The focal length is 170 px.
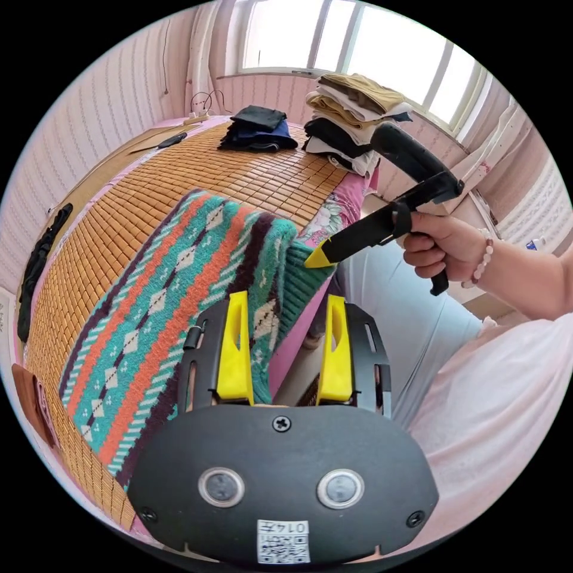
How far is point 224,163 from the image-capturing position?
41.6cm

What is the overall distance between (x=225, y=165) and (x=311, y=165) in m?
0.270

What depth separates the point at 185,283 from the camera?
8.12 inches

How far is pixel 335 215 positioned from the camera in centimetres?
36.7

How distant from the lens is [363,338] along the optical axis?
0.273 feet

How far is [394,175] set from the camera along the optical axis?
1.049 m

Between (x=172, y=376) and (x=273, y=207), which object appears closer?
(x=172, y=376)

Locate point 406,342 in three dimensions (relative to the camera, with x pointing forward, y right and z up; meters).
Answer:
(0.204, 0.172, -0.072)

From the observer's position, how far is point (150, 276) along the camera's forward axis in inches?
8.01

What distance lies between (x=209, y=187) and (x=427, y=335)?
1.809 ft

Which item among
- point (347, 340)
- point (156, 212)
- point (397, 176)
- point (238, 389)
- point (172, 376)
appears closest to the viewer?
point (238, 389)

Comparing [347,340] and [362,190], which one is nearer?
[347,340]

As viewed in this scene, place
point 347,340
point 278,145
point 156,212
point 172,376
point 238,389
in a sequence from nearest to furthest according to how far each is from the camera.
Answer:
point 238,389 < point 347,340 < point 172,376 < point 156,212 < point 278,145

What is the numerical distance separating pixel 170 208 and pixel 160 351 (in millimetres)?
350

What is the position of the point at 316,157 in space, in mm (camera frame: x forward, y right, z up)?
(473, 96, 477)

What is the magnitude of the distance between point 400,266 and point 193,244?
337mm

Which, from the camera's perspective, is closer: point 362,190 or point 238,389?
point 238,389

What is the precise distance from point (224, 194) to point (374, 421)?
458 mm

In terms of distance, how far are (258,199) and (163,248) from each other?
0.237 metres

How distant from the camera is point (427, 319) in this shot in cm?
19.2

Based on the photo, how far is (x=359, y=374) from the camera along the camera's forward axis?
0.219 ft

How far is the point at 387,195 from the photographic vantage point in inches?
47.85

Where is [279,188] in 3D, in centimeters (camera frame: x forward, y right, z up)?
(37.5, -2.4, 26.1)
